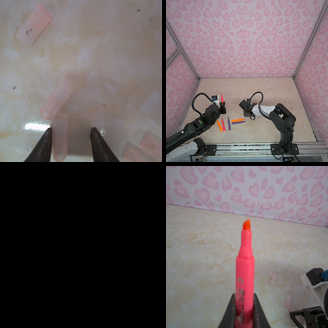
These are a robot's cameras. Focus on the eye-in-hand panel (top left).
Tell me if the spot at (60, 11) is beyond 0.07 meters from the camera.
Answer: Yes
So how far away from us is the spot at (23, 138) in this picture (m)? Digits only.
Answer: 0.10
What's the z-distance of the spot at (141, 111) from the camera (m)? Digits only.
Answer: 0.10
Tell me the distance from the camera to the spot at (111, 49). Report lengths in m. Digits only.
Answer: 0.10
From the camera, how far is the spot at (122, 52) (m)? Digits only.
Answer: 0.10
